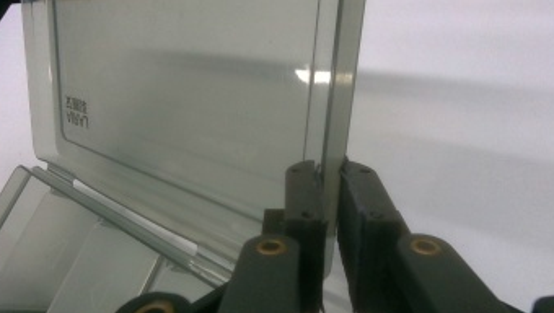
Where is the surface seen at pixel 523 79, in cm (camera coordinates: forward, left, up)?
(13.0, -9.4, 2.9)

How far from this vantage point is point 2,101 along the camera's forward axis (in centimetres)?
36.7

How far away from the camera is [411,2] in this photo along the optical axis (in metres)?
0.168

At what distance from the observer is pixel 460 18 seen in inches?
6.00

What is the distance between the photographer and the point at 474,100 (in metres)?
0.136

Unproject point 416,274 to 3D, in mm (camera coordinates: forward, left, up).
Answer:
(59, -24, -20)

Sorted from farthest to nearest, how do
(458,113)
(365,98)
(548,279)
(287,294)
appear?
(365,98) > (458,113) > (548,279) > (287,294)

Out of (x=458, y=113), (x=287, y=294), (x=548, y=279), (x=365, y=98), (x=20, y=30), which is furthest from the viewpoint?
(x=20, y=30)

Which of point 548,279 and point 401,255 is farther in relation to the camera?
point 548,279

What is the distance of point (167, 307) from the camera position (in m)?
0.058

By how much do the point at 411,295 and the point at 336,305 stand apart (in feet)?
0.249

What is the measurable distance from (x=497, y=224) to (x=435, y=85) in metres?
0.062

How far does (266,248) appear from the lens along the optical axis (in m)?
0.070

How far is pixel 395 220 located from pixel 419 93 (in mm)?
94

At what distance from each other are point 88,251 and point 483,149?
15.7cm

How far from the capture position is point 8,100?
1.184 feet

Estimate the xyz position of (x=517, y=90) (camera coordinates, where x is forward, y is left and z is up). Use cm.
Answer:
(13.0, -9.1, 2.5)

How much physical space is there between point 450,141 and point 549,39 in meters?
0.053

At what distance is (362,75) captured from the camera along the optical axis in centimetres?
16.7

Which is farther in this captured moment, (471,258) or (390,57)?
(390,57)

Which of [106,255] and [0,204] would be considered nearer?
[106,255]

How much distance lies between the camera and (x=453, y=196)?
0.128 meters

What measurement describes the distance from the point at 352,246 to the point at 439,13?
0.129m
